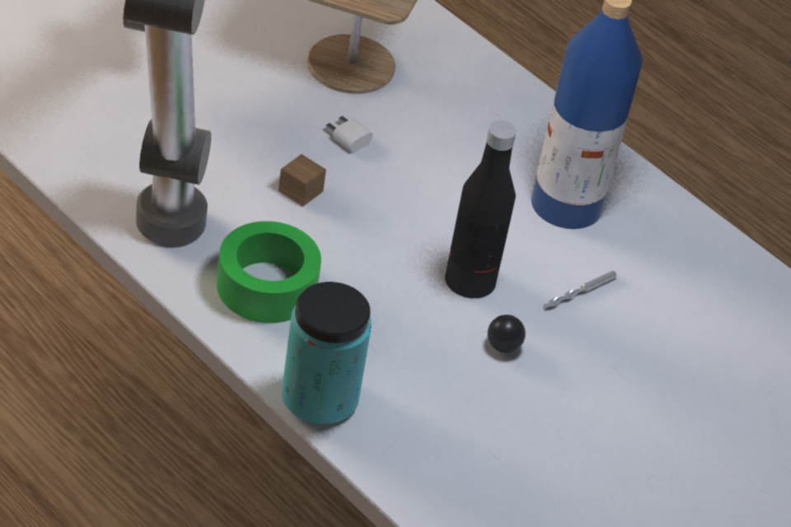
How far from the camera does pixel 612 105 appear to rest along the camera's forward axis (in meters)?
2.273

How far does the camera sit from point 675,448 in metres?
2.177

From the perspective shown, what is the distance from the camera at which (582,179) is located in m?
2.350

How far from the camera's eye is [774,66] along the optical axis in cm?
390.6

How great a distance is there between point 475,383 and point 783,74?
1.876 meters

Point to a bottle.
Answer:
(587, 119)

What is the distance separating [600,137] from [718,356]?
28.5 cm

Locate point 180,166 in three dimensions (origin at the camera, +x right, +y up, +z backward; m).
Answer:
(-0.238, 0.107, -2.223)

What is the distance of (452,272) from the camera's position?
2291 millimetres

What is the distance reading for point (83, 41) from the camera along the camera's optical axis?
2.541 m

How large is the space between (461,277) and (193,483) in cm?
86.6

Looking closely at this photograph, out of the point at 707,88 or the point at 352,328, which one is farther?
the point at 707,88

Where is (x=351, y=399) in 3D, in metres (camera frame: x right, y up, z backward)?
(-0.047, -0.144, -2.124)

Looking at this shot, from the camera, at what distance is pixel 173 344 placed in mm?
3192

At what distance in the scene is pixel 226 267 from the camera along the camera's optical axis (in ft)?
7.283

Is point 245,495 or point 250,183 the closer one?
point 250,183

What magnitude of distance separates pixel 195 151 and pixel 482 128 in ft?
1.472

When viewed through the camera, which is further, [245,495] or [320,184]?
[245,495]
